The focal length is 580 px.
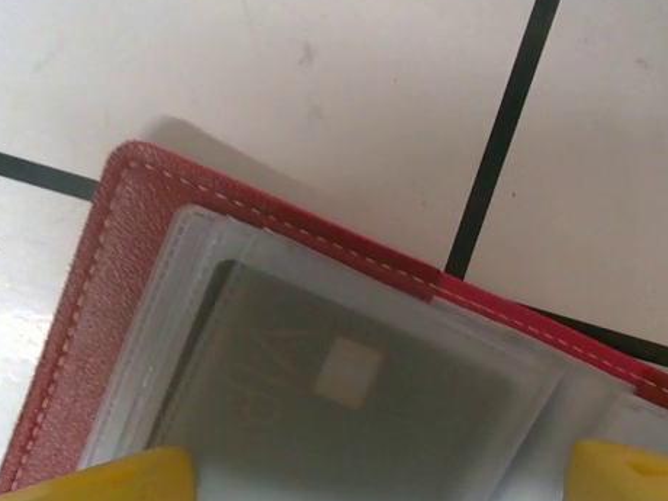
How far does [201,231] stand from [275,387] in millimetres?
29

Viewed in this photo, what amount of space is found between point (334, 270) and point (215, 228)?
0.021 metres

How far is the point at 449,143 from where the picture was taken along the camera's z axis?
0.322 feet

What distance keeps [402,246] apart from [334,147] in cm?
2.1

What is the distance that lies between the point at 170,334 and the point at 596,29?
8.8 centimetres

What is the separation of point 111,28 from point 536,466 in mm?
106

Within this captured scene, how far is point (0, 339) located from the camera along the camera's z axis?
0.108m

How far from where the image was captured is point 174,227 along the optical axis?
0.316ft

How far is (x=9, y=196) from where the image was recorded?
4.03 inches

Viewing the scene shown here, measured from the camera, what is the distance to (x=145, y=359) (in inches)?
3.92

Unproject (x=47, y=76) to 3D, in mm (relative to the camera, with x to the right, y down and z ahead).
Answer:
(-48, -29, 98)

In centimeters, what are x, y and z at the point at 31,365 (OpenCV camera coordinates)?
(-5.6, 2.1, 10.8)

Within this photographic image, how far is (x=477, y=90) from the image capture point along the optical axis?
96mm

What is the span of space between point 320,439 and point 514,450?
3.5 centimetres

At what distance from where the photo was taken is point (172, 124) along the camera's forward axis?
0.099m

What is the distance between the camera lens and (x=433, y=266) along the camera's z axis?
0.328ft

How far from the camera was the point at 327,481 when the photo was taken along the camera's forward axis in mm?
101

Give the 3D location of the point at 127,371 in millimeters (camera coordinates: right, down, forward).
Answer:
(-36, 21, 101)
